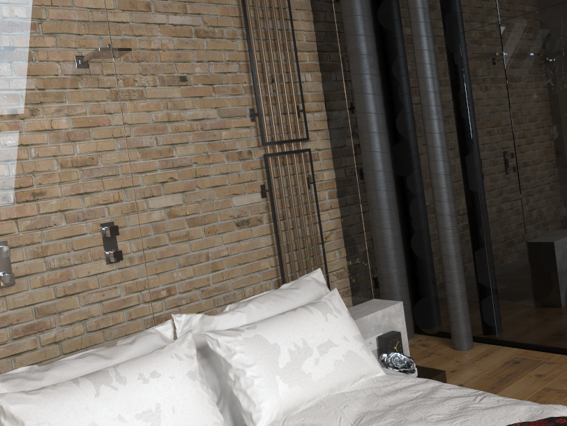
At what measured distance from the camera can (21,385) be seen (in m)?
2.02

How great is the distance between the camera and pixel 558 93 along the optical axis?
11.6 ft

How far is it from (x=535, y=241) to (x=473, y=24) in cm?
138

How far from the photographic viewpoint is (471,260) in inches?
162

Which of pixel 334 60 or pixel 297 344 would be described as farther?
pixel 334 60

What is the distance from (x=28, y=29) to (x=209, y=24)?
87 centimetres

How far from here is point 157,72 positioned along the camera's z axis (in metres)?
2.74

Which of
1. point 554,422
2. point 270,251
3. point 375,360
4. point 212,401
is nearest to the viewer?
point 554,422

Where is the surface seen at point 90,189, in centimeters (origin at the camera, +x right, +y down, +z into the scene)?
(-79, -10, 252)

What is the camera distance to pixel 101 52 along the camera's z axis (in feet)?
8.42

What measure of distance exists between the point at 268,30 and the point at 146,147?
0.97 m

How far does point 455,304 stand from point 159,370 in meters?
2.43

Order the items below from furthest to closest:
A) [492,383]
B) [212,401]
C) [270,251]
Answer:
[492,383], [270,251], [212,401]

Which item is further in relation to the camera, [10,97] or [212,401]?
[10,97]

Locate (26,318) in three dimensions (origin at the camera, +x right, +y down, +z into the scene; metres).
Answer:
(-0.98, 0.40, 2.33)

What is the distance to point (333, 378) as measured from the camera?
2471 millimetres

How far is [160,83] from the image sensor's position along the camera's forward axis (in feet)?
9.01

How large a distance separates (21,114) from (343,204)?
1792mm

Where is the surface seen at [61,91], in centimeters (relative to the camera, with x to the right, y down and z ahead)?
(-89, -49, 245)

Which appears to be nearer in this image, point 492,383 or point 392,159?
point 492,383

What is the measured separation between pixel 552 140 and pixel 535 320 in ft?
3.65

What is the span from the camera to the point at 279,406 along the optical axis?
7.51 ft

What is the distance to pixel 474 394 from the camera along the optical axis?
2.36 metres
